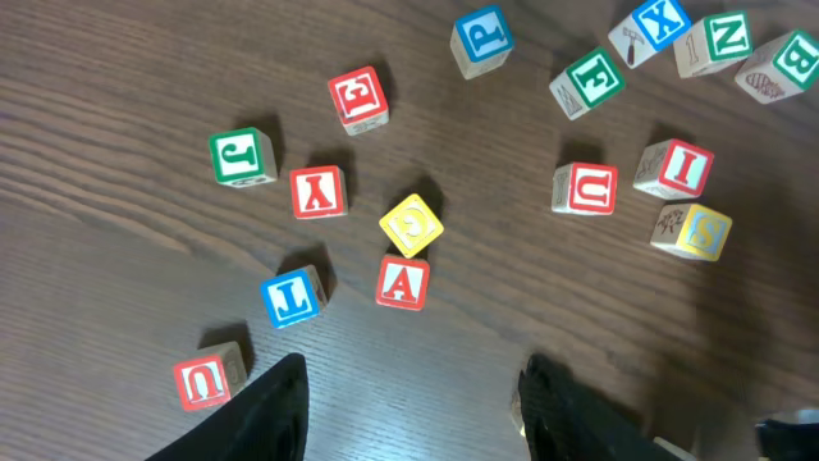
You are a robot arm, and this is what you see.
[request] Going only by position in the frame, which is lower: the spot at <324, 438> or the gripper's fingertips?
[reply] the spot at <324, 438>
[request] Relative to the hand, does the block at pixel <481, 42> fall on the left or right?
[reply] right
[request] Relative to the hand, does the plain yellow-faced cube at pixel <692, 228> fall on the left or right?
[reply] right
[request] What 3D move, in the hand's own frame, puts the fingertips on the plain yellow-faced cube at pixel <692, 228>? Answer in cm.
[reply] right by 18.1 cm, down by 4.3 cm, forward by 16.9 cm
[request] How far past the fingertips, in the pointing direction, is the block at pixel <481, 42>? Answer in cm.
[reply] 21.3 cm
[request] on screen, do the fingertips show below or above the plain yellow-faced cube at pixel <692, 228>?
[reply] below
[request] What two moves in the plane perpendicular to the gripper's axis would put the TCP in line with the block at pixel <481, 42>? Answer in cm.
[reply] right by 4.3 cm, up by 6.4 cm
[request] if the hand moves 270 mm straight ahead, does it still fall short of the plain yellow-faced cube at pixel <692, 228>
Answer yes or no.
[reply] no
